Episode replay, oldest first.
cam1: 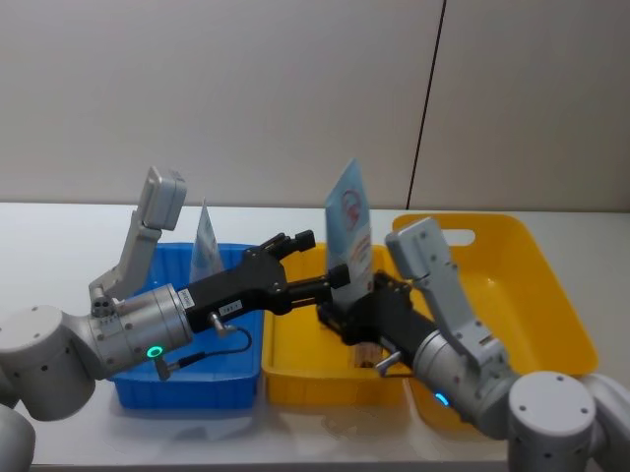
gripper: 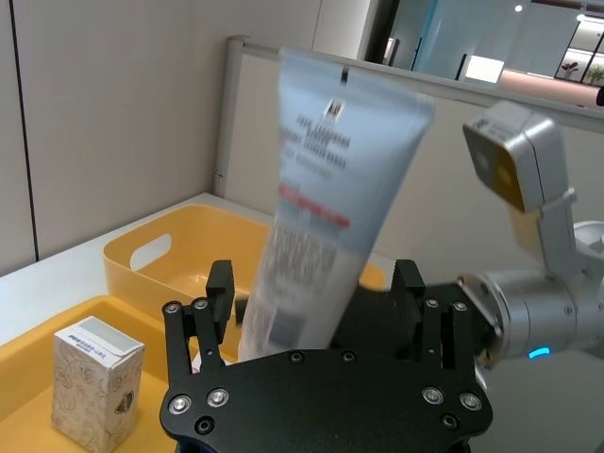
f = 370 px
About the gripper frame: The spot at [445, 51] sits 3.59 meters from the camera.
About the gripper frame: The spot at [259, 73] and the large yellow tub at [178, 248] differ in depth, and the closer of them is the large yellow tub at [178, 248].
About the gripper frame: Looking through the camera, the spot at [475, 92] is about 0.62 meters away.
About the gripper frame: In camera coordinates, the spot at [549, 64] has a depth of 3.28 meters.
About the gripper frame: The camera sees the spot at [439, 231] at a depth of 0.72 meters.
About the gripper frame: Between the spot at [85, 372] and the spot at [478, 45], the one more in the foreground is the spot at [85, 372].
